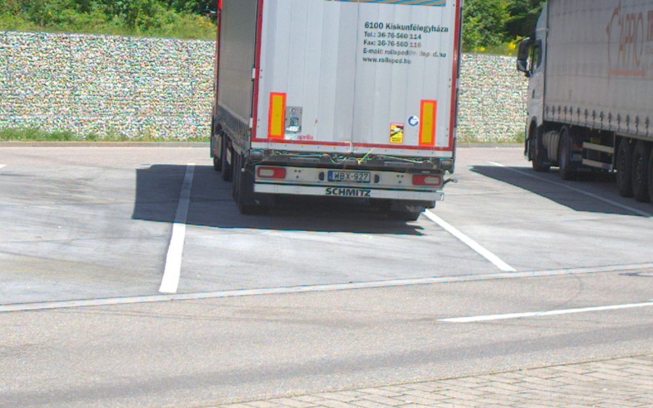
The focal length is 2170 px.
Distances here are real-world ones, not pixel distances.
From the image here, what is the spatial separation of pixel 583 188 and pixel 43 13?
67.4ft

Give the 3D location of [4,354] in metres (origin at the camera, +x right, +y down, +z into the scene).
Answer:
(-2.04, 0.95, 13.73)

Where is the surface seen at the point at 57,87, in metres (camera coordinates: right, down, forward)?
(-6.47, -2.78, 52.03)

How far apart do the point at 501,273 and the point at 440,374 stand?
376 inches

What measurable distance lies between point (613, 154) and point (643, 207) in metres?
9.01

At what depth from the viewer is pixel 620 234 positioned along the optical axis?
92.9 feet

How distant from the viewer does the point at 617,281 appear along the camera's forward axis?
21430 mm

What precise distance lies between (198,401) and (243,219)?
16.6 m

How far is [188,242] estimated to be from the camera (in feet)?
79.5

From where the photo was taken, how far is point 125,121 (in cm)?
5346

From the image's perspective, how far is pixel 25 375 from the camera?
12.5 meters

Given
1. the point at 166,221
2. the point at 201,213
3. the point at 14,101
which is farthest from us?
the point at 14,101

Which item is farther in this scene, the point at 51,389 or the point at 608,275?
the point at 608,275

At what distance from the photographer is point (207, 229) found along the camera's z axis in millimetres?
26333

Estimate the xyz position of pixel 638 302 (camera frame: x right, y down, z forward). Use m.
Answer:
(2.67, 0.83, 18.79)

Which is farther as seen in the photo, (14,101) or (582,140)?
(14,101)

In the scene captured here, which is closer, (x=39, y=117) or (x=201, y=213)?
(x=201, y=213)

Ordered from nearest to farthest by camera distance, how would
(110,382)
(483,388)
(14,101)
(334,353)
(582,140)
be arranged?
(483,388)
(110,382)
(334,353)
(582,140)
(14,101)

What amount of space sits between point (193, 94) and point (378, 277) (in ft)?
113

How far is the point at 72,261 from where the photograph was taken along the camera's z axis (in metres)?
21.5

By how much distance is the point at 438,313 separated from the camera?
1734 cm

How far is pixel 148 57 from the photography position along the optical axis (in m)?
54.4

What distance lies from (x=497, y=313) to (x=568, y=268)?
19.6ft
